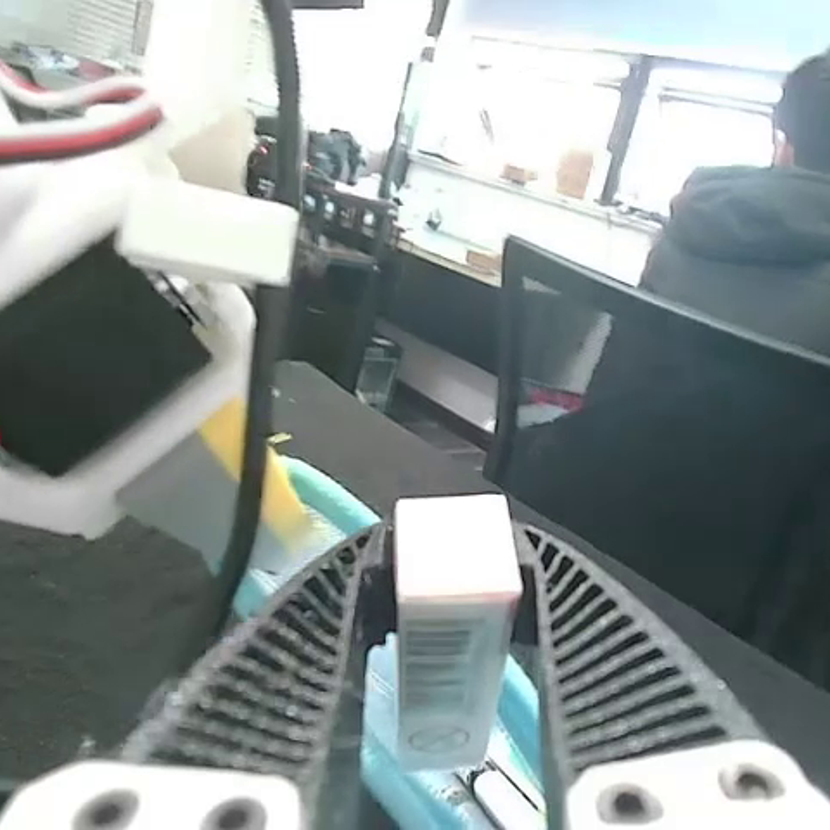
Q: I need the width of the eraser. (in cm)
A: ~1.7 centimetres.
